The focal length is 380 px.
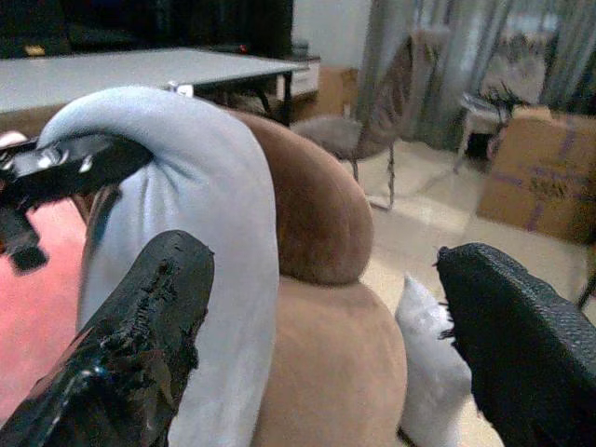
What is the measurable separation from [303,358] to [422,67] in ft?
3.918

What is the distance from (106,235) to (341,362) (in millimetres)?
491

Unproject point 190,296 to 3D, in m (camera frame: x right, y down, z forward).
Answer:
(-0.023, 0.017, 0.084)

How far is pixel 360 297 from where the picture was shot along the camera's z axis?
2.714 feet

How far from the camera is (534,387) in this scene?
67mm

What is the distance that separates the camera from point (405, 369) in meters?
0.691

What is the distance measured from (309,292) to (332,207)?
0.191m

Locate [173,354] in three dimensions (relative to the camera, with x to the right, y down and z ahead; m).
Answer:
(-0.023, 0.025, 0.071)

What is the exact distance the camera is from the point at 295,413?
1.822 feet

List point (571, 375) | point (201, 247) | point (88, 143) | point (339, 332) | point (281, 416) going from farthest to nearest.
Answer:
point (339, 332), point (281, 416), point (88, 143), point (201, 247), point (571, 375)

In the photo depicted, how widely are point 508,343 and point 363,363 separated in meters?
0.618

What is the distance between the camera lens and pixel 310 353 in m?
0.649

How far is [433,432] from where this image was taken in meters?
0.826

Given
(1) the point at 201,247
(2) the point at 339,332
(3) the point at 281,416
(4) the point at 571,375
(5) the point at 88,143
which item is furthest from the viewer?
(2) the point at 339,332

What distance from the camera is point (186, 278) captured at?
8.4 centimetres

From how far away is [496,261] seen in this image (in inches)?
3.19

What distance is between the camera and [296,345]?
0.661 metres

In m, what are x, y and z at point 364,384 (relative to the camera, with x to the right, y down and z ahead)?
(0.110, 0.264, 0.615)

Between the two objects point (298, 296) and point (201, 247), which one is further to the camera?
point (298, 296)

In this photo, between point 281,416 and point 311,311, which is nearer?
point 281,416

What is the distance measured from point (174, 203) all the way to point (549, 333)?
0.235 m

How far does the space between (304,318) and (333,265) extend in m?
0.141

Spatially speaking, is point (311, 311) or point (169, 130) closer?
point (169, 130)
